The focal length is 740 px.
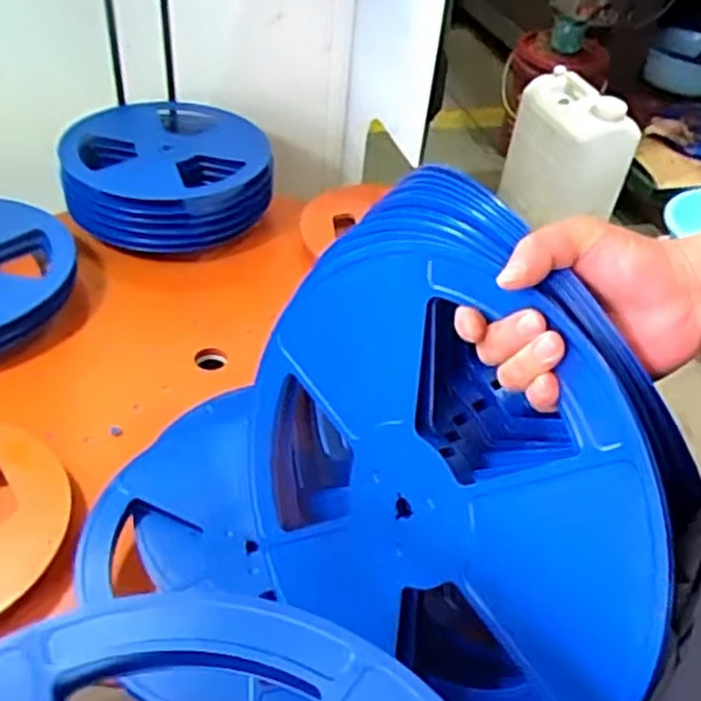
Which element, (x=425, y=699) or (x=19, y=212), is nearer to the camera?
(x=425, y=699)

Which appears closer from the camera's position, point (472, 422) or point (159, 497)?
point (472, 422)

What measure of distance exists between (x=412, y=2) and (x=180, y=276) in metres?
0.68

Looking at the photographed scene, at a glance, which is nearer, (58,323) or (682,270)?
(682,270)

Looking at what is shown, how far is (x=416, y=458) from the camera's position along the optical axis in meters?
0.45

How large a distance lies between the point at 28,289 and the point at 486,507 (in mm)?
759

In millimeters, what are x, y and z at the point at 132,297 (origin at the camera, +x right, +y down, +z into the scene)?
(-314, -77, 1060)

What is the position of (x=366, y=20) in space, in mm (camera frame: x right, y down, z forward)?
(30, -613, 1368)

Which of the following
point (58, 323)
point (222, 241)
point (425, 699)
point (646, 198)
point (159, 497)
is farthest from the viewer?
point (646, 198)

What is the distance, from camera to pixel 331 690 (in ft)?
1.09

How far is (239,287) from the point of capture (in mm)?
1102

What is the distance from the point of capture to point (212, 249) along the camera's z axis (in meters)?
1.13

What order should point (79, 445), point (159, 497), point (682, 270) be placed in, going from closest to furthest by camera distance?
point (682, 270)
point (159, 497)
point (79, 445)

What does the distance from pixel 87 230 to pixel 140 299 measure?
15.0 cm

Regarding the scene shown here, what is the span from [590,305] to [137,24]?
1105mm

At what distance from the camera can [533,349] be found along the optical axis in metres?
0.37

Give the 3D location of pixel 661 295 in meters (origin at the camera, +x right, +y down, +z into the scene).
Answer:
(0.157, -0.028, 0.372)

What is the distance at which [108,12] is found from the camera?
1.21 m

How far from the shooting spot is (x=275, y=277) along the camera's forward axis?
3.723ft

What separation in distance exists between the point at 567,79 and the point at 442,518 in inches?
65.76

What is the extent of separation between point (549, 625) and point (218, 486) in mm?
435

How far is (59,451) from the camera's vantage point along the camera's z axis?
32.95 inches

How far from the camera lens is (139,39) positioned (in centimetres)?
125.2
